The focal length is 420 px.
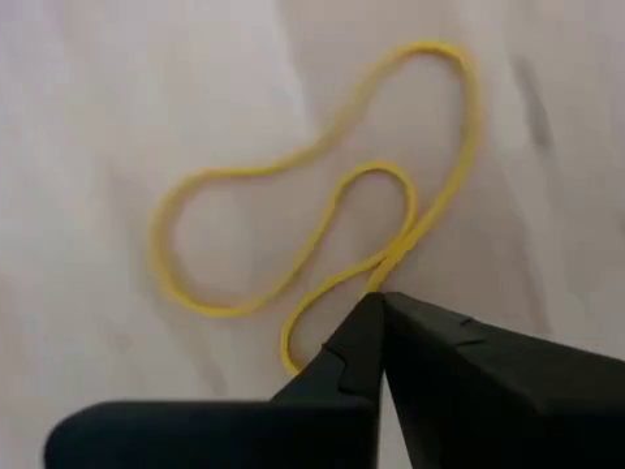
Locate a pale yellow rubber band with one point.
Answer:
(309, 223)

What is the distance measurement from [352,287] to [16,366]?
0.276 feet

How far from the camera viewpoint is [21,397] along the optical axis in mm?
107

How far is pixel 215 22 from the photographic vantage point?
9.3cm

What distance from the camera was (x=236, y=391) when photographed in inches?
4.10

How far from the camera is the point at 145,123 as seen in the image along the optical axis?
97 millimetres

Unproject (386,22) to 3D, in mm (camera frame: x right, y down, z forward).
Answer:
(16, -46, 91)

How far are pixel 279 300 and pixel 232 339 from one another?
0.015 meters

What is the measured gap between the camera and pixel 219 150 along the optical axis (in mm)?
97

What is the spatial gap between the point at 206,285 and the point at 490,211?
6.8cm

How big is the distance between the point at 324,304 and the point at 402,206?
29mm

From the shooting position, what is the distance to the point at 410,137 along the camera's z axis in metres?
0.094

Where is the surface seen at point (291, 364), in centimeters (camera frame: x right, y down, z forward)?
(-0.5, 3.1, 10.2)

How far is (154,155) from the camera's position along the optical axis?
0.098m

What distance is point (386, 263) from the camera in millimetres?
98
